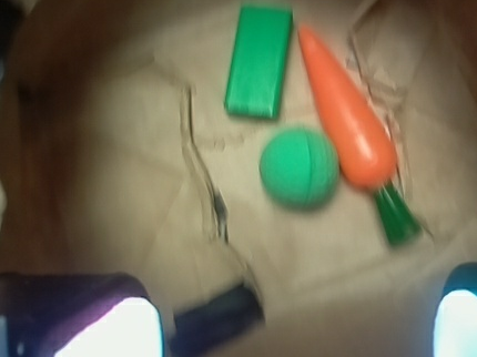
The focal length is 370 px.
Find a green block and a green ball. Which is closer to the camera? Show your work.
Green block: pixel (253, 93), depth ~ 19.6 cm
Green ball: pixel (300, 160), depth ~ 17.4 cm
Comparison: 17.4 < 19.6
Answer: green ball
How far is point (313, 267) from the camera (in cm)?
19.2
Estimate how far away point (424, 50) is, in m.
0.204
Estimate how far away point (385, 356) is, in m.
0.182
